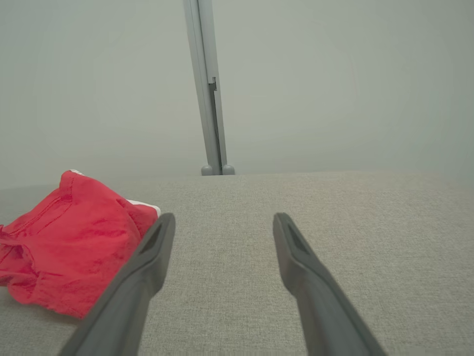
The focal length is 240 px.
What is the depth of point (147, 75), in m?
0.689
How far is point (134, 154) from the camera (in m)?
0.837
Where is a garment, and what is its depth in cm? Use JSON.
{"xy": [69, 244], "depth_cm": 25.2}
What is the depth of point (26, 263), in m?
0.247
